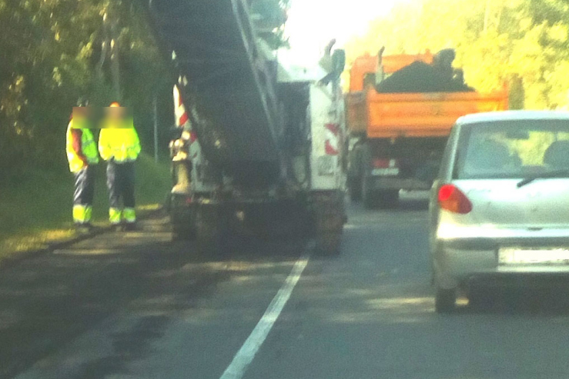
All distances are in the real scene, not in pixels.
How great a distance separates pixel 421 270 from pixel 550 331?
3.56m

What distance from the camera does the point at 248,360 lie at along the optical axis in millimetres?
7555

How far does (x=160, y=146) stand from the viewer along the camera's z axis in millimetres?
37368

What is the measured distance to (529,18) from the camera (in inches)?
1648

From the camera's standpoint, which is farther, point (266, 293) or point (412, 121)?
point (412, 121)

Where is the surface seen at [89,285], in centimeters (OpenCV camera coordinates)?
(-188, 93, 1122)

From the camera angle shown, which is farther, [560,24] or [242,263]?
[560,24]

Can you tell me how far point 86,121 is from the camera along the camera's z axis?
56.0 ft

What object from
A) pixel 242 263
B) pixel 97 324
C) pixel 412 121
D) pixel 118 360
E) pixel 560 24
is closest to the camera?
pixel 118 360

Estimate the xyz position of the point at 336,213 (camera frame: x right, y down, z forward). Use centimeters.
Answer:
(60, 27, 1336)

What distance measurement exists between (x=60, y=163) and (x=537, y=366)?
1858 centimetres

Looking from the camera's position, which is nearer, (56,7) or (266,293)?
(266,293)

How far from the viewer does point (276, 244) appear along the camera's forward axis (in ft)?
48.4

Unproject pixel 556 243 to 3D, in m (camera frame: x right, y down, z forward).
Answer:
(2.06, 0.41, 8.81)

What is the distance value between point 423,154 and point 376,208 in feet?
4.72

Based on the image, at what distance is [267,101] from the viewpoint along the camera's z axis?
12437 mm

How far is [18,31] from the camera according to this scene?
45.1 feet

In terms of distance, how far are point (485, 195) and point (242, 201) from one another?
16.5 feet

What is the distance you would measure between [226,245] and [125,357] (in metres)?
6.95

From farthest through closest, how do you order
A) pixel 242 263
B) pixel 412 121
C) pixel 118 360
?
pixel 412 121 → pixel 242 263 → pixel 118 360

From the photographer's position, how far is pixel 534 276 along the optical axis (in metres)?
8.88

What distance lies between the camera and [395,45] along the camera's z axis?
7426 cm

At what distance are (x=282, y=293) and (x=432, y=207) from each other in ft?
5.35
